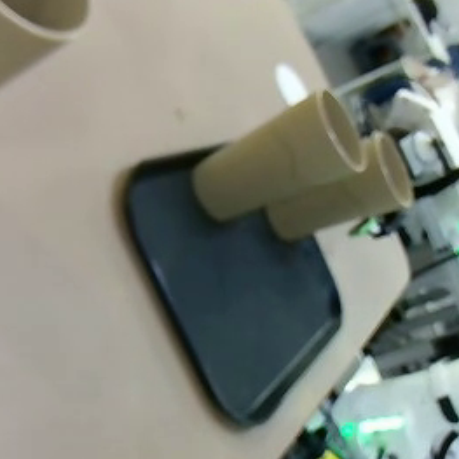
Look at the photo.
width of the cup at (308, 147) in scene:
0.069 metres
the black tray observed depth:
0.659 metres
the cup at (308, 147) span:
0.169 metres
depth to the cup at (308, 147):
0.553 metres
